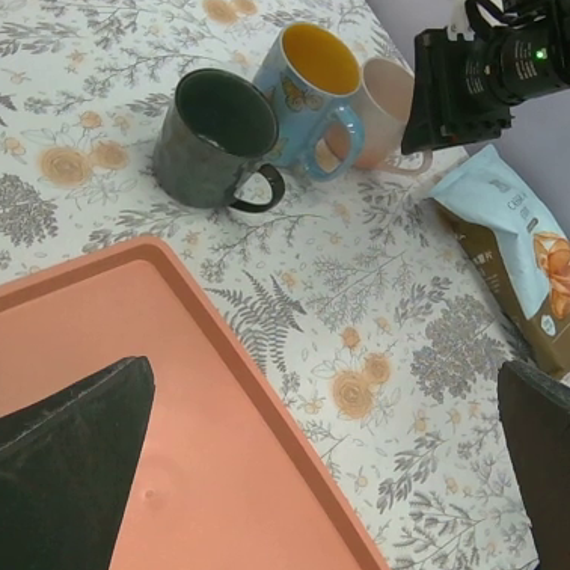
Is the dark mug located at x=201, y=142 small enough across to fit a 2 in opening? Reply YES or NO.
NO
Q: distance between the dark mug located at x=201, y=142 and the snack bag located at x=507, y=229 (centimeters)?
About 35.8 cm, straight-line.
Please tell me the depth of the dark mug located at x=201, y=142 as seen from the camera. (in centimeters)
The depth is 45.7 cm.
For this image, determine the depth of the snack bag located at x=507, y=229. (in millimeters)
It's 653 mm away.
